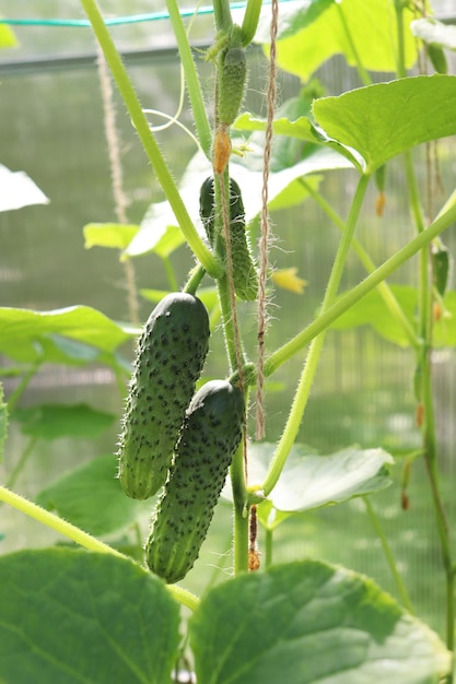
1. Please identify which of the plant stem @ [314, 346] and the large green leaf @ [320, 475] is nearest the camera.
The plant stem
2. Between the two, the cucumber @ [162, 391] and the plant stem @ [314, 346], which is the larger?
The plant stem
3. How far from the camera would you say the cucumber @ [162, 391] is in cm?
About 59.3 centimetres
